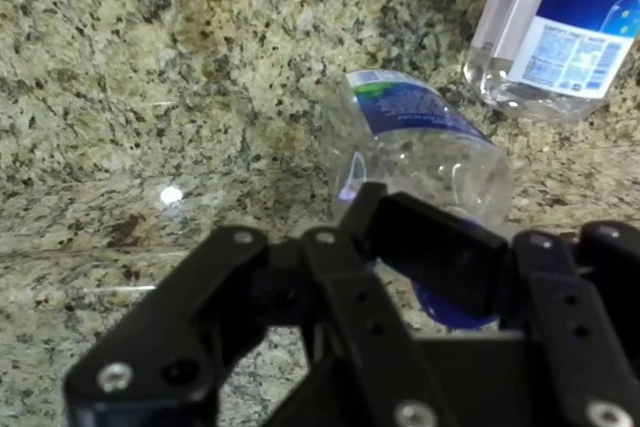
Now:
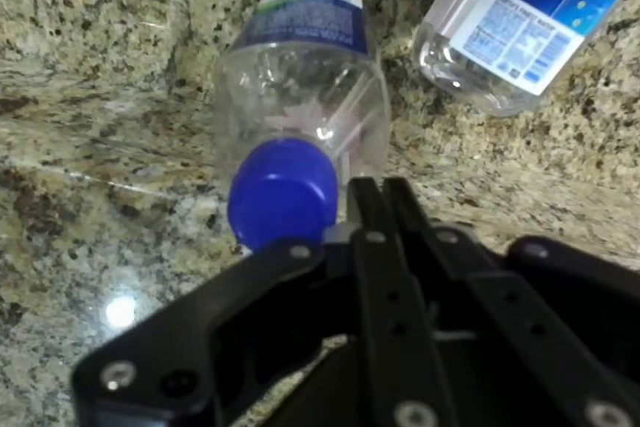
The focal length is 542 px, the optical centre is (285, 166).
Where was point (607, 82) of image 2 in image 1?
out of view
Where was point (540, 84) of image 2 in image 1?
[602, 89]
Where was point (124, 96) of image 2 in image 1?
[212, 186]
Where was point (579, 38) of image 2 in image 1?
[629, 40]
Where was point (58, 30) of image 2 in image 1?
[137, 143]
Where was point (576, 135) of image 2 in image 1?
[636, 105]
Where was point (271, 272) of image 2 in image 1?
on the gripper
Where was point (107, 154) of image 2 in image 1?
hidden
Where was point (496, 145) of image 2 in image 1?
[562, 133]
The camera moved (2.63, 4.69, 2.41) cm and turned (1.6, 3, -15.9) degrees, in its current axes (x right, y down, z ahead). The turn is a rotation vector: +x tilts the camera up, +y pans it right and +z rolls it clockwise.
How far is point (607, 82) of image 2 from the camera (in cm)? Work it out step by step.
Same point in image 1: out of view, so can't triangulate
Depth by eye ≈ 29.7 cm
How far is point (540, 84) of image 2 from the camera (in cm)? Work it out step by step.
Same point in image 1: (602, 89)
Lens distortion: small
With the camera's turn undone = (602, 89) rotated by (-1.6, -3, 15.9) degrees = (571, 189)
Parallax in y = 189 − 84 = 105 px
Pixels from centre = 189 − 166 = 23 px
Depth = (focal length × move down − pixels from centre × move ahead) / parallax = (542 × 4.69 − 23 × 2.41) / 105 = (2541.98 − 55.43) / 105 = 2486.55 / 105 = 23.7 cm
